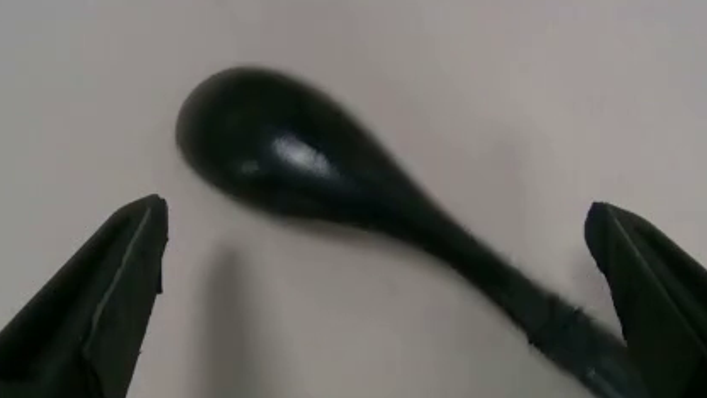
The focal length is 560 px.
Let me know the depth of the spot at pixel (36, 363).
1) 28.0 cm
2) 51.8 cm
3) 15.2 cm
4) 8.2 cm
4) 8.2 cm
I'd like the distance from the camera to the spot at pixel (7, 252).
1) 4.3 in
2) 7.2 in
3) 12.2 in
2) 7.2 in
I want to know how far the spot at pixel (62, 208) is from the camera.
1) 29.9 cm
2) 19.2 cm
2) 19.2 cm
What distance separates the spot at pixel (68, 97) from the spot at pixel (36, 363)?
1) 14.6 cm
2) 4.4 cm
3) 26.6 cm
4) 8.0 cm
1) 14.6 cm
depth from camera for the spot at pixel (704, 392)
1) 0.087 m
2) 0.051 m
1) 0.087 m
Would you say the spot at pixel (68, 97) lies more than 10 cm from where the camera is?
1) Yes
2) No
1) Yes
